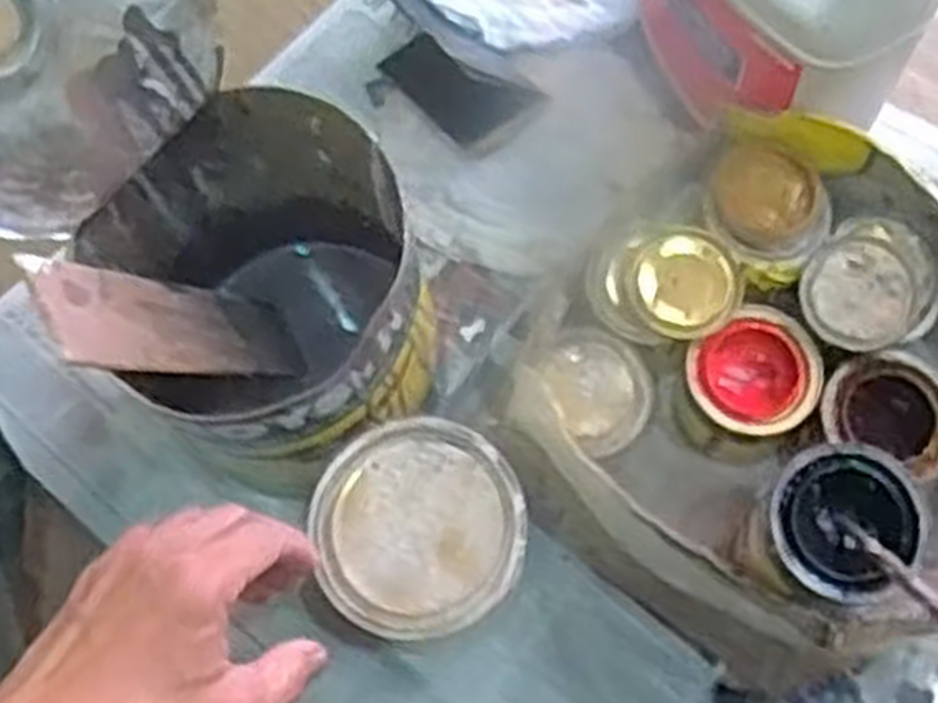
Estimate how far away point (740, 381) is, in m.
0.66
